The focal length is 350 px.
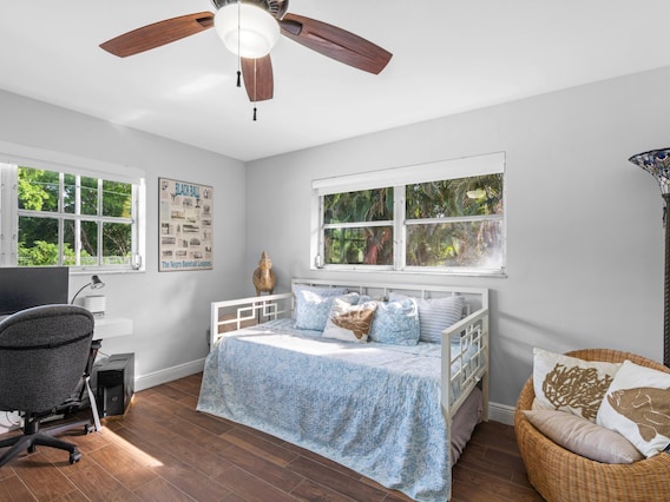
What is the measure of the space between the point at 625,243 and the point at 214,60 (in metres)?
2.76

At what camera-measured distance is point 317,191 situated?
3.70 metres

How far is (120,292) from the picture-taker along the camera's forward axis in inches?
119

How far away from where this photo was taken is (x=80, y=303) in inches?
108

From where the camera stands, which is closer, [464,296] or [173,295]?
[464,296]

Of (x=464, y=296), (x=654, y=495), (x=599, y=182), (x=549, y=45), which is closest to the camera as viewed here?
(x=654, y=495)

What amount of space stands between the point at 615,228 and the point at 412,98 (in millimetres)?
1576

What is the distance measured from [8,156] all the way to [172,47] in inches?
62.3

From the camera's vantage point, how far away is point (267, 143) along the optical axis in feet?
11.5

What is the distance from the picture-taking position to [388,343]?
2658 mm

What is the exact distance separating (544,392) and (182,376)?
315cm

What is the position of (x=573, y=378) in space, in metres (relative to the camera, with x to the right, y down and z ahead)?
(1.34, 0.72, 2.00)

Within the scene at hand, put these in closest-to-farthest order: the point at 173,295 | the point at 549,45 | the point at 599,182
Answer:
the point at 549,45 → the point at 599,182 → the point at 173,295

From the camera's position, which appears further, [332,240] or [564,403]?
[332,240]

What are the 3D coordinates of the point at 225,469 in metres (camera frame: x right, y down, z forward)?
(-0.63, 1.26, 2.02)

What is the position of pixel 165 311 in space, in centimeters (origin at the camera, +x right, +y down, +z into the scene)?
(-164, 59, 337)

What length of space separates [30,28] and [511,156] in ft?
9.88

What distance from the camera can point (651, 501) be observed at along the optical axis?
1.46 metres

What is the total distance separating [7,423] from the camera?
242cm

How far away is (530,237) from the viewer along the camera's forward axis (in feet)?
8.37

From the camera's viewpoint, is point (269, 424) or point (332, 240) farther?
point (332, 240)

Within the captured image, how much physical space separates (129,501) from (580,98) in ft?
11.7

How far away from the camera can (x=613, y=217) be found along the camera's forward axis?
227 centimetres
